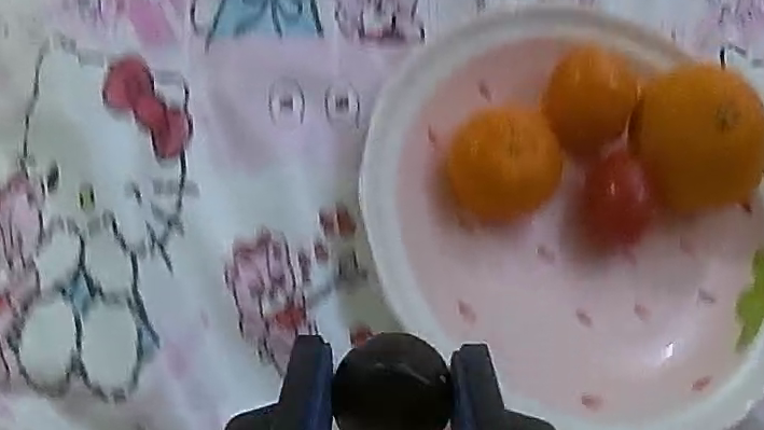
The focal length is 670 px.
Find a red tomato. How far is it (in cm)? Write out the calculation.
Position in the image: (616, 202)
Edge pixels: (601, 158), (630, 245)
Size in the image = √((630 - 601)² + (245 - 158)²) = 92 px
True size ≈ 3.7 cm
Distance from the camera = focal length · true size / size in the image = 670 · 3.7 / 92 = 26.9 cm
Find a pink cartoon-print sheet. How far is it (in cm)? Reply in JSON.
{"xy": [126, 149], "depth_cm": 23.4}
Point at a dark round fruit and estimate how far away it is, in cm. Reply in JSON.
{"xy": [389, 388], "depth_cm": 11.7}
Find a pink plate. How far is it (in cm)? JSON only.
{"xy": [663, 354], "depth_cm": 25.2}
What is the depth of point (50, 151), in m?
0.23
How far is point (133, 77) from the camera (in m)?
0.25
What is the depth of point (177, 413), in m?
0.21
